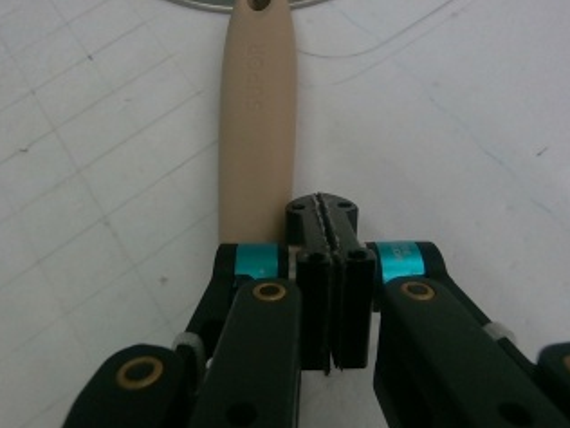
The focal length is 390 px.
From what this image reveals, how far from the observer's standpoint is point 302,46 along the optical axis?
0.131m

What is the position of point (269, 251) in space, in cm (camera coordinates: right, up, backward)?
(-0.3, -0.8, -8.4)

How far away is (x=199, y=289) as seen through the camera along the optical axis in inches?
4.26

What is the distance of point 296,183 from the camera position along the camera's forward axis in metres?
0.116

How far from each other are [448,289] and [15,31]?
0.170 m

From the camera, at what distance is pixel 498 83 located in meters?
0.122

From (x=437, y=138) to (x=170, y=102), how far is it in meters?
0.085

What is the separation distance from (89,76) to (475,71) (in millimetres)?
128

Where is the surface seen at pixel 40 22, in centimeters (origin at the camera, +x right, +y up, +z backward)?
(-9.1, 7.2, -14.3)

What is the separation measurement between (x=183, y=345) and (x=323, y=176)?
6.7cm

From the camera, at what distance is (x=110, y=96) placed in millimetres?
130

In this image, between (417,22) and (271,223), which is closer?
(271,223)

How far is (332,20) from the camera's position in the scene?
0.133 m

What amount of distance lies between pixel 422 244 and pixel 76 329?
0.094 metres

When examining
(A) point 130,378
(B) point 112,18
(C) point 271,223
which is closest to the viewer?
(A) point 130,378

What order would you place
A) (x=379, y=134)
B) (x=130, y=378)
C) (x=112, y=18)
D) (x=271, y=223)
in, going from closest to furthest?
(x=130, y=378) < (x=271, y=223) < (x=379, y=134) < (x=112, y=18)

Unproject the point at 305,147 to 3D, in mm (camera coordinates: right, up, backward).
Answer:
(6, 20, -120)

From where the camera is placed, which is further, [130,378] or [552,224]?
[552,224]

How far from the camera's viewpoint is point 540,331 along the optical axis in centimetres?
10.1

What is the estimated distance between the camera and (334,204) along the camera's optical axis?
0.310 ft

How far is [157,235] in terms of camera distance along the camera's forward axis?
114mm

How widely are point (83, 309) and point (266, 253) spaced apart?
61mm
